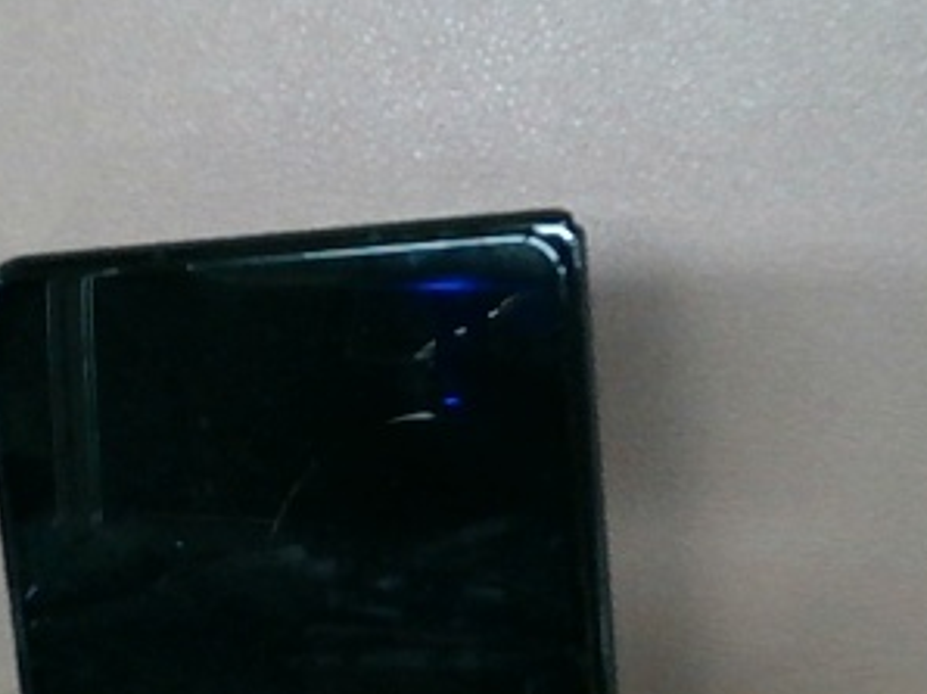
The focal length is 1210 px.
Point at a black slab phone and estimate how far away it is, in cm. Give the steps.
Location: (297, 459)
Endpoints: (23, 693), (609, 648)
Size in the image = sqrt((609 - 23)^2 + (693 - 648)^2) = 588 px
Physical size ≈ 6.8 cm
Depth = focal length * physical size / size in the image = 1210 * 6.8 / 588 = 14.0 cm
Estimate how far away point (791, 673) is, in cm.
14.8
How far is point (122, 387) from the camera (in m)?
0.135
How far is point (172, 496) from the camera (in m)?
0.137
